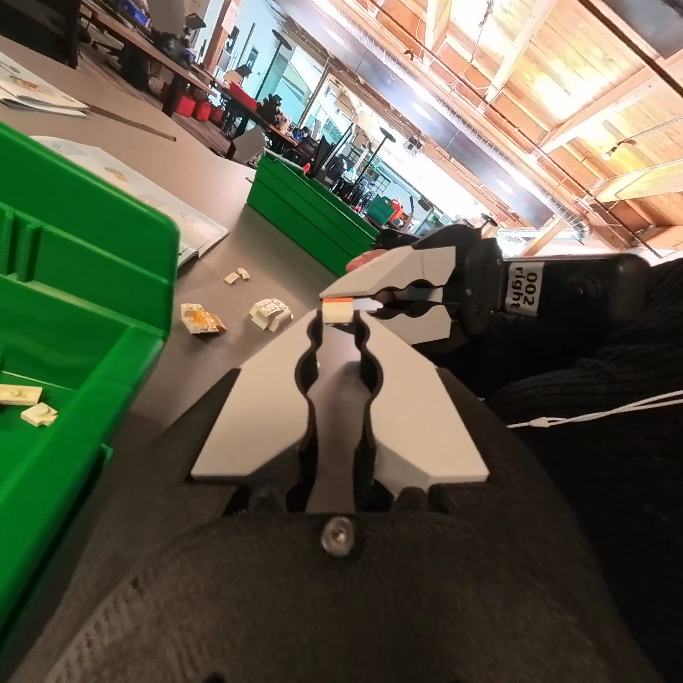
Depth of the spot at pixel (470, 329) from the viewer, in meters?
0.219 m
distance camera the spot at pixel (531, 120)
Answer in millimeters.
4853 mm
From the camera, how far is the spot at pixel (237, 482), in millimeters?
63 mm
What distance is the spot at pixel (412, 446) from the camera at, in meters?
0.070 m
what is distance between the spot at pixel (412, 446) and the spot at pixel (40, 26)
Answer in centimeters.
248.5 cm
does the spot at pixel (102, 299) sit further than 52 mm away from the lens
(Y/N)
Y
